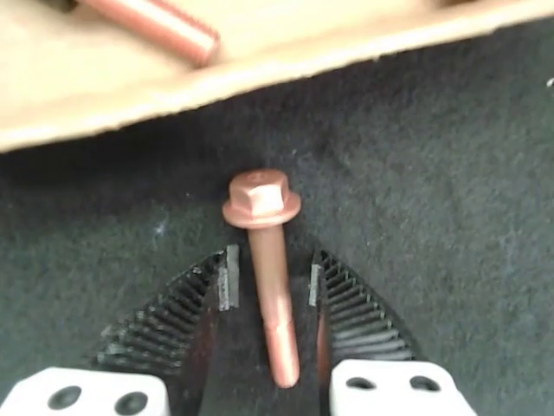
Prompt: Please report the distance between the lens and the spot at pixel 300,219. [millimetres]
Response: 138 millimetres

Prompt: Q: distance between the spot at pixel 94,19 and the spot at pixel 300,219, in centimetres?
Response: 8.7 centimetres

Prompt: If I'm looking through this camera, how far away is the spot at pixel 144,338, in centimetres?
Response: 9.0 centimetres

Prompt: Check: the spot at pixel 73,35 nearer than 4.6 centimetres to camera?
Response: No

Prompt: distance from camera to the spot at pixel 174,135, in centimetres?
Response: 12.6 centimetres

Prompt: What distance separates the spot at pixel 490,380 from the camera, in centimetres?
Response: 16.3 centimetres

